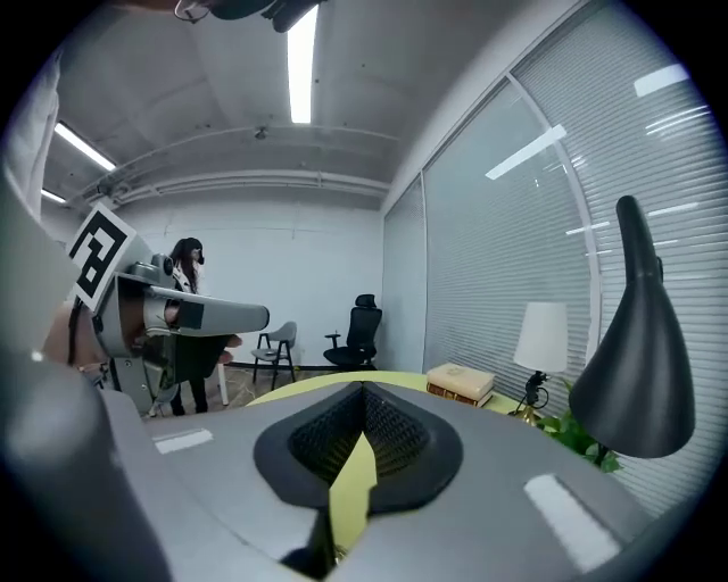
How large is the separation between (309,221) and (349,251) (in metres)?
0.777

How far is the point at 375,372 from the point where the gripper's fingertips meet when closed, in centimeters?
82.3

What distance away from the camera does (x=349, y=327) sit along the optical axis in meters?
2.328

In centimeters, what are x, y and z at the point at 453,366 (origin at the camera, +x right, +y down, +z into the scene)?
(38.2, 31.9, 66.4)

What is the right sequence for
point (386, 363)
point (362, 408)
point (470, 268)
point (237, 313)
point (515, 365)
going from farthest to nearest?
point (386, 363)
point (470, 268)
point (515, 365)
point (237, 313)
point (362, 408)

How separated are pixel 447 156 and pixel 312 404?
166.3 cm

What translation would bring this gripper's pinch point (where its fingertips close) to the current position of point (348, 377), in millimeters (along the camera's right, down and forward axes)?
(-71, 348, 652)

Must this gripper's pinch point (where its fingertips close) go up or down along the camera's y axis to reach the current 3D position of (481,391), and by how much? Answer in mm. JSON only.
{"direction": "down", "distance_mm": 279}

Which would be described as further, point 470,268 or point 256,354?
point 256,354

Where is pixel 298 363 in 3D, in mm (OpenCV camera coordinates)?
(-982, 1033, 2329)

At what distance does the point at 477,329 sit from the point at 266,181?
2716mm

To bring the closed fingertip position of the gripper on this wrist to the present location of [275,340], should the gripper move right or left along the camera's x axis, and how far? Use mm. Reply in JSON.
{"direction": "left", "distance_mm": 1096}

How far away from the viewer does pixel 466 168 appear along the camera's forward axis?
89.6 centimetres

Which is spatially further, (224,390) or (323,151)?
(323,151)

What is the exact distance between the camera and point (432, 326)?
4.152 ft

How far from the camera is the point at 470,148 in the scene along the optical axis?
2.737 feet

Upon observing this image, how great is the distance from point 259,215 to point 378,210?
1872 millimetres

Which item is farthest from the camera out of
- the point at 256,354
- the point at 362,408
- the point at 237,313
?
the point at 256,354

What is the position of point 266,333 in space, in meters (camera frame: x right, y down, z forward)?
(-1.269, 0.522, 2.001)

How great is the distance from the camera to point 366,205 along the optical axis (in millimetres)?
2623

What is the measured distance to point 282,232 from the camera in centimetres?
232.5

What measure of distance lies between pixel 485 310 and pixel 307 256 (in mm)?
2261

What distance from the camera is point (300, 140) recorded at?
182.4 centimetres

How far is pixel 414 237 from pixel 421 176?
607 mm

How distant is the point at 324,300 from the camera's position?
7.944 feet

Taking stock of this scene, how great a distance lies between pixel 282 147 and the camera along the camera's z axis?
2051 millimetres

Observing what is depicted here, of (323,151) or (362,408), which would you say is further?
(323,151)
